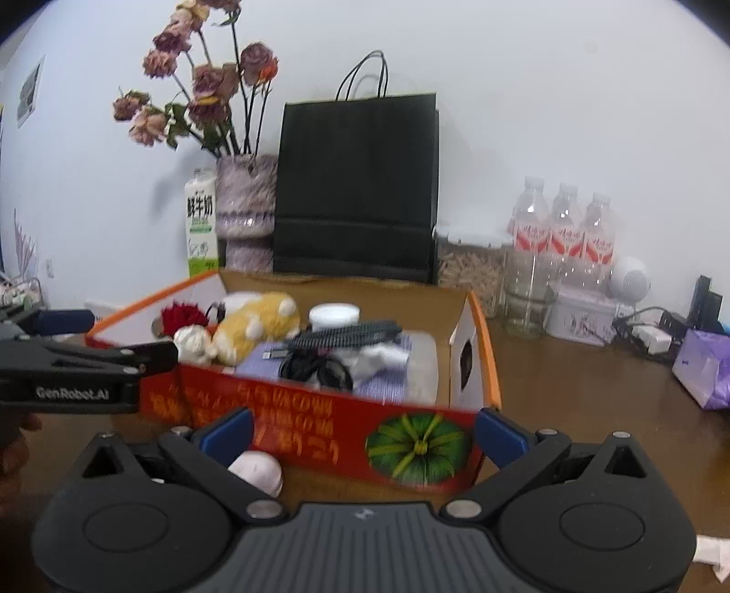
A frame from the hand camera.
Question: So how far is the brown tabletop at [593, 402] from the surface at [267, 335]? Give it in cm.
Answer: ~34.1 centimetres

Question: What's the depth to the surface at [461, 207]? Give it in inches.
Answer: ~21.4 inches

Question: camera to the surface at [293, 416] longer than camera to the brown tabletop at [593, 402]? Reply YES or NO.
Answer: NO

